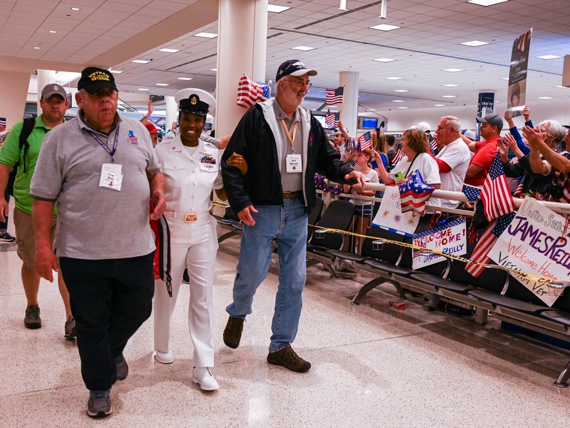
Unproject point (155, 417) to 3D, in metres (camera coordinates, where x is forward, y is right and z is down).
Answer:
(2.61, -0.60, 0.94)

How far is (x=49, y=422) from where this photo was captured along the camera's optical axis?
2497 mm

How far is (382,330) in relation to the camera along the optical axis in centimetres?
411

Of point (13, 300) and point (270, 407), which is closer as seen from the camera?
point (270, 407)

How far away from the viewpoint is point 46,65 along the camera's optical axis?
18.8 m

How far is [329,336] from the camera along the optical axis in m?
3.91

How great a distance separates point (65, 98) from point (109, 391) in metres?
1.87

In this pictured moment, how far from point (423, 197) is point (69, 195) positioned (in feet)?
9.78

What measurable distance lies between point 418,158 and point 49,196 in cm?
338

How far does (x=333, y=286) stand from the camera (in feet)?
17.9

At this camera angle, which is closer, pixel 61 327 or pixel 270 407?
pixel 270 407

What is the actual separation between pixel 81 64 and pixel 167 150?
56.7 feet

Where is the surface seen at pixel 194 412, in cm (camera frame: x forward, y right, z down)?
(268, -43, 94)

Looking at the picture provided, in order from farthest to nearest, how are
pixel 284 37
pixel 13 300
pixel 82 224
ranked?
pixel 284 37
pixel 13 300
pixel 82 224

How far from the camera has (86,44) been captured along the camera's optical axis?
48.8 feet

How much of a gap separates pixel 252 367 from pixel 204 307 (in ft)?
1.89

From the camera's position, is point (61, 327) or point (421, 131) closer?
point (61, 327)

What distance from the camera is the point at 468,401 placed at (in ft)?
9.70

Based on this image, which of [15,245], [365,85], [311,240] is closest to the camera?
[311,240]

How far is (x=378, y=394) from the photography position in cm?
298

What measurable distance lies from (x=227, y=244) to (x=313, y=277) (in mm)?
2024

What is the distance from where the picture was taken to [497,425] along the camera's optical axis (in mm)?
2696

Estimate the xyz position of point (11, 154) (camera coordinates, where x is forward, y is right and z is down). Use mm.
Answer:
(3454, -1692, -365)
